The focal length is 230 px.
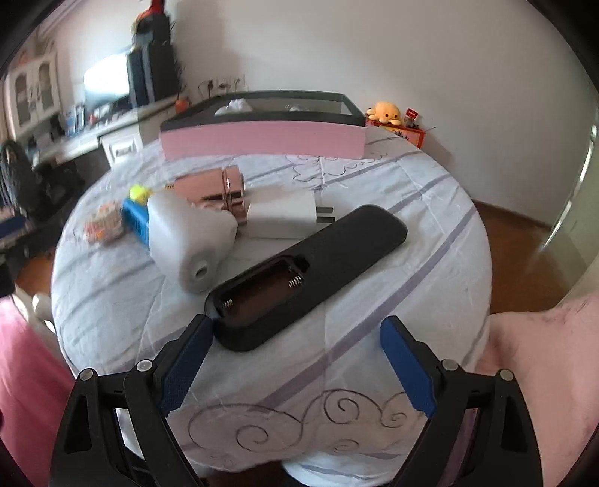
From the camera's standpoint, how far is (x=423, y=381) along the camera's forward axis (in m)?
0.063

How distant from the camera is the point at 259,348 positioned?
0.355 feet

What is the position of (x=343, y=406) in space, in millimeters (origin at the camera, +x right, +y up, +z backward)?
(23, -70, -90)

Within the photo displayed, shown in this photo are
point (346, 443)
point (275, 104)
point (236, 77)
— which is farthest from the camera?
point (236, 77)

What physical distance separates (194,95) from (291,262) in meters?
1.507

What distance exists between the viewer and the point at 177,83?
3.139 ft

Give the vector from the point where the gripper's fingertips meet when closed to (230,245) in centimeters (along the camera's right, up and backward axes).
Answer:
(-4.2, 4.4, -1.4)

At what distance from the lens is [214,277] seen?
0.134 metres

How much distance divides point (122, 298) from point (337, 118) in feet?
0.920

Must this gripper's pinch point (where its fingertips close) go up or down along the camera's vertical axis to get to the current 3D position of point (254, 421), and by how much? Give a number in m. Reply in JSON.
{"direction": "down", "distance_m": 0.039}

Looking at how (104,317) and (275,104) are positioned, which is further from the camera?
(275,104)

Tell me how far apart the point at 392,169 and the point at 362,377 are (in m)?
0.243

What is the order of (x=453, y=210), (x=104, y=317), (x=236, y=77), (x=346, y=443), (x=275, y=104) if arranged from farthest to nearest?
(x=236, y=77)
(x=275, y=104)
(x=453, y=210)
(x=104, y=317)
(x=346, y=443)

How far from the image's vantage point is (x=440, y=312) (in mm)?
121

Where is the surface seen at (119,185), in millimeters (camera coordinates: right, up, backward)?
(-236, 97, -234)

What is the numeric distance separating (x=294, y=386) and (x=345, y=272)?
0.233 feet

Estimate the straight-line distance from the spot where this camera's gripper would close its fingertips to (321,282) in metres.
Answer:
0.026

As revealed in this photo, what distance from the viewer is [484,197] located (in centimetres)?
141.9

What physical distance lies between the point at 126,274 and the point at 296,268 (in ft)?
0.411

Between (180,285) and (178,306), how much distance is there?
1.5cm

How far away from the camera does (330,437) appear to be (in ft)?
0.270

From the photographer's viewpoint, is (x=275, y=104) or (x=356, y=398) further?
(x=275, y=104)

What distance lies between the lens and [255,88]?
3.524 feet

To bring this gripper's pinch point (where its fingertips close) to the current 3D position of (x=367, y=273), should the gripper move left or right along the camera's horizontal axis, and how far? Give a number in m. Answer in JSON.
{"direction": "right", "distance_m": 0.045}

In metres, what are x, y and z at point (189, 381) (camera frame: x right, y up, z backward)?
(-0.044, -0.052, -0.079)

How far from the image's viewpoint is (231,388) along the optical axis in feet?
0.308

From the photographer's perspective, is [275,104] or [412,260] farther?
[275,104]
